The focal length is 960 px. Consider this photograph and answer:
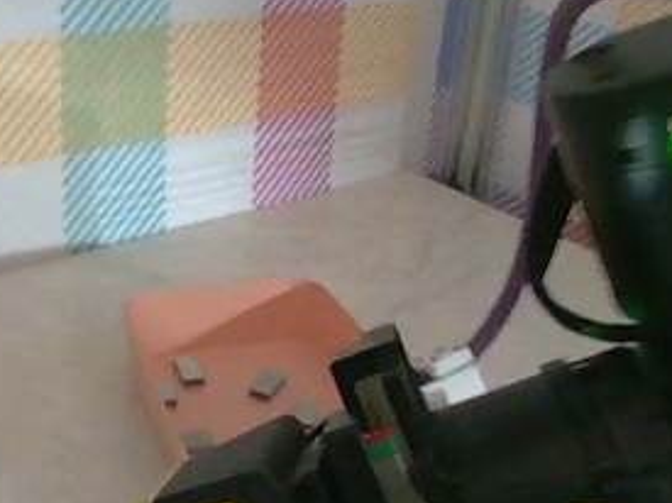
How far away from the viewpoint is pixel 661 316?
0.22 metres

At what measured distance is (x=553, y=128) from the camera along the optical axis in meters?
0.22

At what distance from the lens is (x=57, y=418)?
1.708ft

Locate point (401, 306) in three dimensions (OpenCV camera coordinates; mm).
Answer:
(44, 38, 688)

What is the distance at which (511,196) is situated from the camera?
952 mm

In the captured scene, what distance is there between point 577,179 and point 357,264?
1.711ft

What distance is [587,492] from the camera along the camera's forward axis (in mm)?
227

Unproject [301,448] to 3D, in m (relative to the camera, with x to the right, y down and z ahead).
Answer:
(-0.009, 0.051, 0.253)

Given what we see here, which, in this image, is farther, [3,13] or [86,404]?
[3,13]

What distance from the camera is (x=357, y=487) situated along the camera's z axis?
226mm

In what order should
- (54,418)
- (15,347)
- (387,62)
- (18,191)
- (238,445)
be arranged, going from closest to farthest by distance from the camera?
(238,445), (54,418), (15,347), (18,191), (387,62)

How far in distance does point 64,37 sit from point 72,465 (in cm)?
29.9

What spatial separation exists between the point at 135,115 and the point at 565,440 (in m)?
0.53

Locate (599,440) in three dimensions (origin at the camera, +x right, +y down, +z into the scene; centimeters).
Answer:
(6.0, 4.3, 23.0)

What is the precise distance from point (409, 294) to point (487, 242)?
127 mm

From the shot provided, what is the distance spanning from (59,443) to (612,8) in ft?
1.94

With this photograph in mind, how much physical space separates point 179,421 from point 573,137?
0.37 m

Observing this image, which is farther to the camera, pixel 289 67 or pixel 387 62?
pixel 387 62

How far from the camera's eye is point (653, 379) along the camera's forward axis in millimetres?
237

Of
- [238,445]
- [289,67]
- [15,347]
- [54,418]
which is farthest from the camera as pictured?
[289,67]

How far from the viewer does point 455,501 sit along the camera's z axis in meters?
0.23

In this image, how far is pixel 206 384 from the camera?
568mm

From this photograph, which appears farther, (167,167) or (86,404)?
(167,167)
